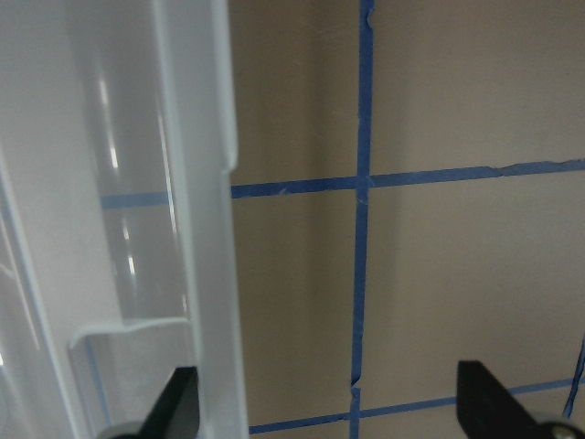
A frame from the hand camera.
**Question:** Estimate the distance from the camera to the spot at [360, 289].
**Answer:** Roughly 36 cm.

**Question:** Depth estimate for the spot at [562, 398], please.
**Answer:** Roughly 45 cm.

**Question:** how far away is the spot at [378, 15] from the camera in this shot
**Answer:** Roughly 28 cm.

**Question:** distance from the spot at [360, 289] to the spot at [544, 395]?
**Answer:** Roughly 26 cm.

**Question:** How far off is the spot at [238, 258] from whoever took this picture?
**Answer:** Roughly 34 cm.

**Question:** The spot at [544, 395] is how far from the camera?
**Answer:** Roughly 45 cm.

